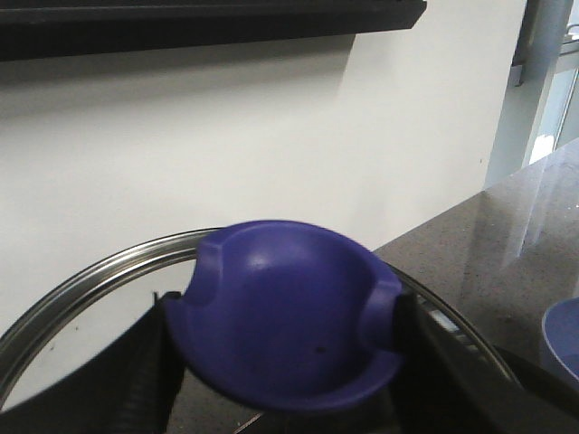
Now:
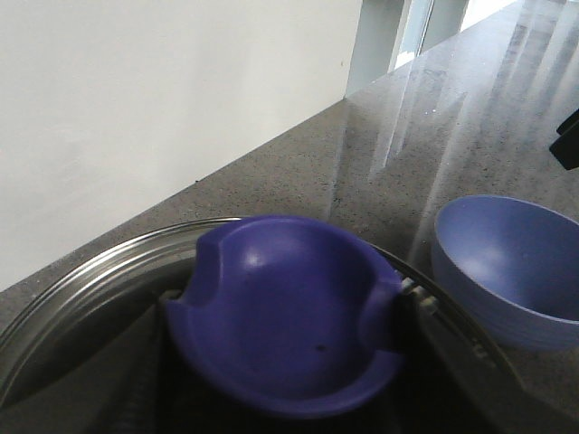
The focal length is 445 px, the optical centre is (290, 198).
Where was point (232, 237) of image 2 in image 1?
moved
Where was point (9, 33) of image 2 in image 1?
[255, 161]
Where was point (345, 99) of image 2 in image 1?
[483, 191]
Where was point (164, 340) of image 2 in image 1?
on the gripper
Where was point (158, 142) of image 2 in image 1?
hidden
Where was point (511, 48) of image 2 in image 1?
out of view
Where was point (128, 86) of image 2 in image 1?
[316, 190]
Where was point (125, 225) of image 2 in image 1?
hidden
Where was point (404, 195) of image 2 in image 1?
[547, 290]
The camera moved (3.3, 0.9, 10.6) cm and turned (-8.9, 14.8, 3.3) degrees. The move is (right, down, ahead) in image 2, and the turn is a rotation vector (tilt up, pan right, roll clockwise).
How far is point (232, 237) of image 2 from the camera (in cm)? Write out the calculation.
Match in image 1: it moved, so can't triangulate
Depth by eye: about 12.4 cm
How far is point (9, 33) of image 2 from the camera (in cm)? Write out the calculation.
Match in image 1: (255, 161)
Lens distortion: small
Corrected for the turn = (255, 161) rotated by (8.9, -14.8, -3.3) degrees = (127, 91)
Shift in x = 127 - 9 = 118 px
Pixels from centre = 127 - 290 = -163 px
Depth = (focal length * move right - pixels from centre * move ahead) / shift = (445 * 3.3 - (-163) * 10.6) / 118 = (1468.5 - (-1727.8)) / 118 = 3196.3 / 118 = 27.1 cm
